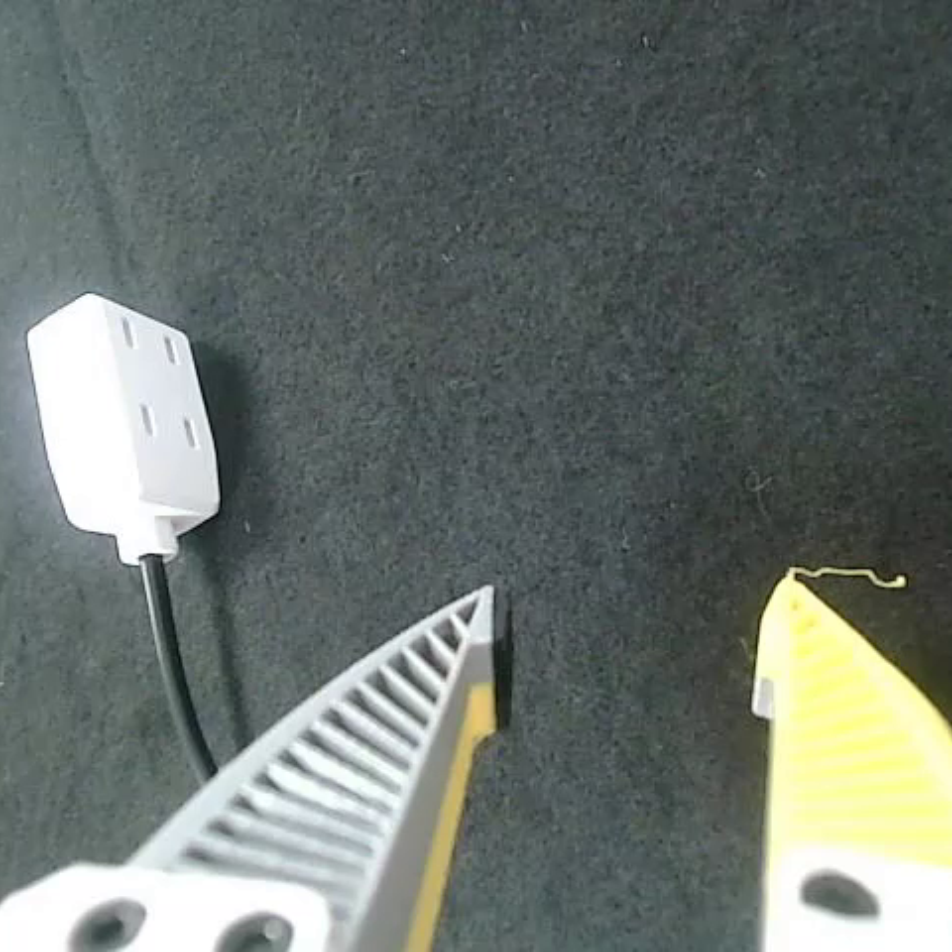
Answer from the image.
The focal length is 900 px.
Please tell me how long the socket block near x=123, y=421 is. Use mm.
57 millimeters
So how far away from us is the socket block near x=123, y=421 in this picture? Use mm.
188 millimeters
